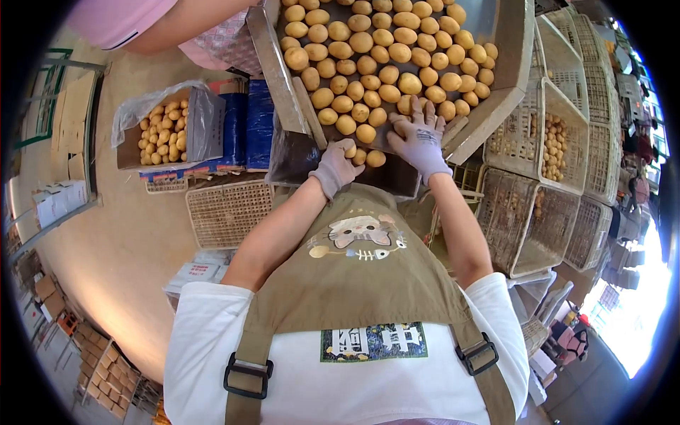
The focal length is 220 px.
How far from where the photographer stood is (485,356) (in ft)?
0.475

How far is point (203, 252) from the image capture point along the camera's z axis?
1.129m

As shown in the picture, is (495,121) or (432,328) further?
(495,121)

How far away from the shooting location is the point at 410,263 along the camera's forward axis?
249 mm

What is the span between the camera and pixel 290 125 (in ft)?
1.183

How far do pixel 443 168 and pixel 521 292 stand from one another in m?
0.993

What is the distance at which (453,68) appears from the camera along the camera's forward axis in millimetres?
380

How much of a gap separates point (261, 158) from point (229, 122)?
0.803ft

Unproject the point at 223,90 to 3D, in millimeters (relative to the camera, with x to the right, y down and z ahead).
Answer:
(-497, -520, 726)

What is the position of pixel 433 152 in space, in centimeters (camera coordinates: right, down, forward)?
(17.1, -11.2, 37.0)

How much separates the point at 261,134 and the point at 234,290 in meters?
0.699

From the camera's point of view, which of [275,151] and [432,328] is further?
[275,151]

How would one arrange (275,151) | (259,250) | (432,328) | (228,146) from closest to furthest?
(432,328) → (259,250) → (275,151) → (228,146)

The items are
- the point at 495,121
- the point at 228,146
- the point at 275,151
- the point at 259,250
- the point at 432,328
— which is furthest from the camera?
the point at 228,146

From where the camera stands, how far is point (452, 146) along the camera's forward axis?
41.0 cm

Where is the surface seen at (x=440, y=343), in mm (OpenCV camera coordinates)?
(98, 130, 172)

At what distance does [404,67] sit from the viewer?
1.277 ft

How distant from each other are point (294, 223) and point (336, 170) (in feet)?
0.417

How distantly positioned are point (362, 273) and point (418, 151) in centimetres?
26.1

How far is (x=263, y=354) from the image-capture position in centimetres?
15.1

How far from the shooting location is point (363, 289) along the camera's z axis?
21.2cm

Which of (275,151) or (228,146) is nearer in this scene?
(275,151)

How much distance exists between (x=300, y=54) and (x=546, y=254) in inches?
52.09
